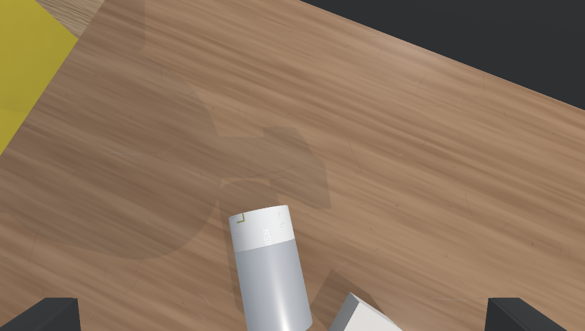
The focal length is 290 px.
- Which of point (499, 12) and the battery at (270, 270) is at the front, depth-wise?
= battery at (270, 270)
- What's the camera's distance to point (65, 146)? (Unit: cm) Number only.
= 18.6
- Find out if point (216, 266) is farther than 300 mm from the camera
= No.
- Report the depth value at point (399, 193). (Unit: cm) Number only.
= 18.2
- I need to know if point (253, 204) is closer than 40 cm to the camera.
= Yes.
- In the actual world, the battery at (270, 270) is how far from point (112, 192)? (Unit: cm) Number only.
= 11.2
